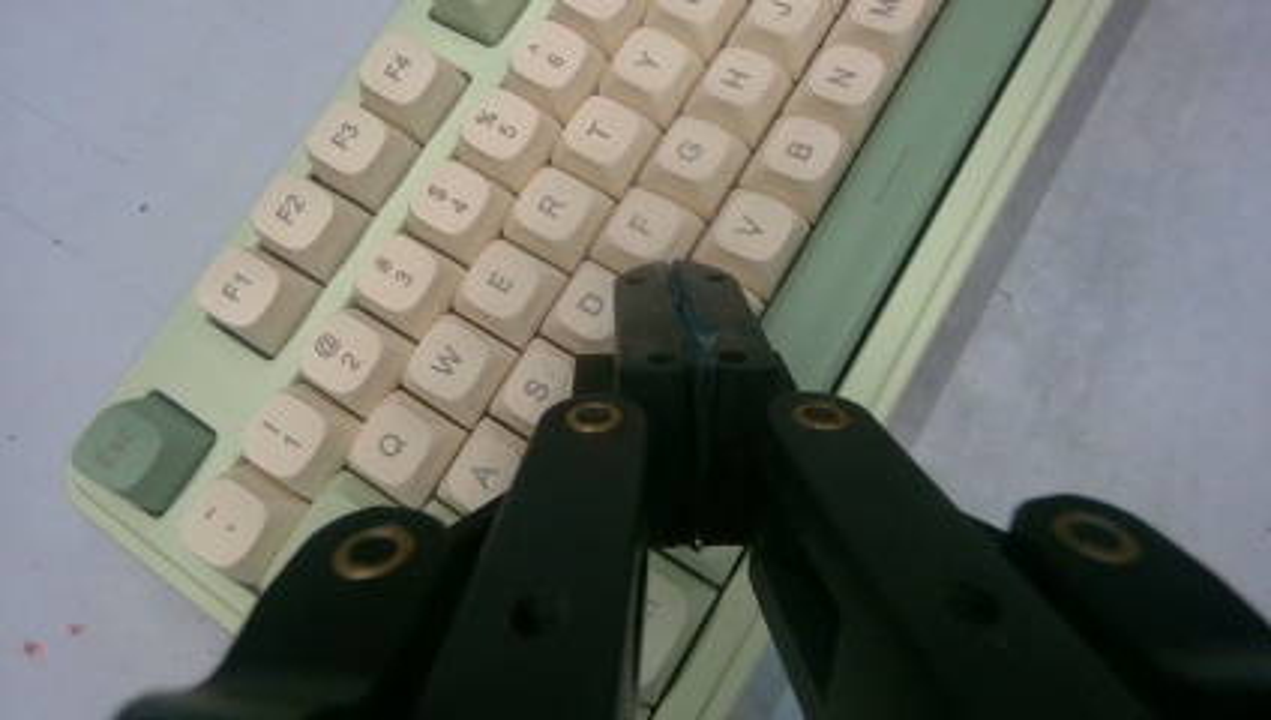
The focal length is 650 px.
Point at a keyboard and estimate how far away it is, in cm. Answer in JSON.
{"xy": [451, 226], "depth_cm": 13.1}
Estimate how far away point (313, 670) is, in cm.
5.0
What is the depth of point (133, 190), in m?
0.193
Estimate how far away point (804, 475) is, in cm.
6.9
